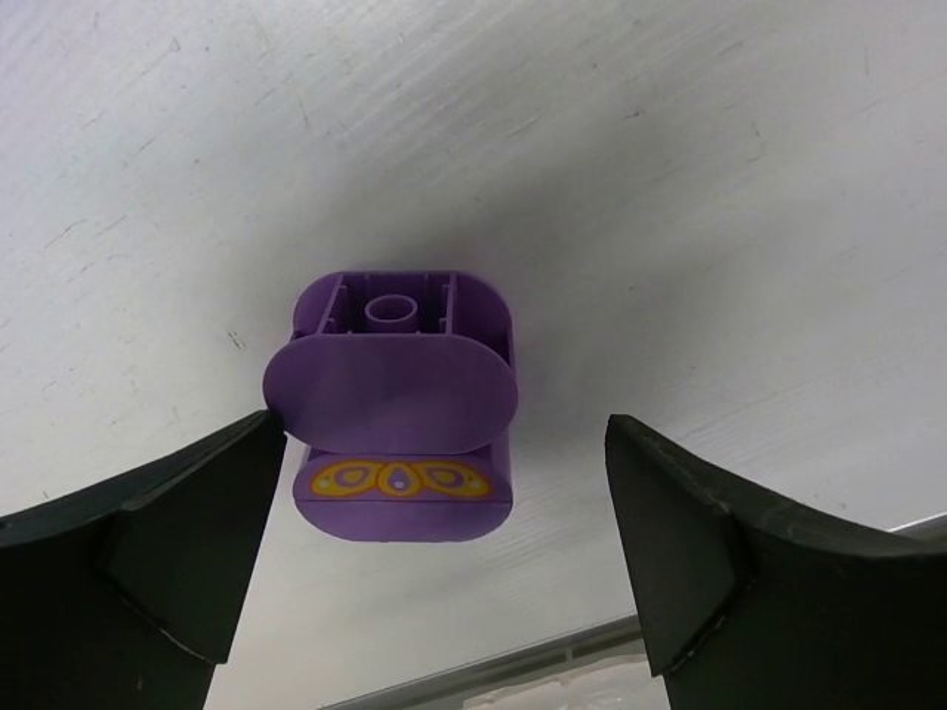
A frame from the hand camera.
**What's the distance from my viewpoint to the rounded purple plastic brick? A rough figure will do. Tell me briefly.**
Somewhere near 143 millimetres.

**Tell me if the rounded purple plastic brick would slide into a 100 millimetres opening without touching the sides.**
Yes.

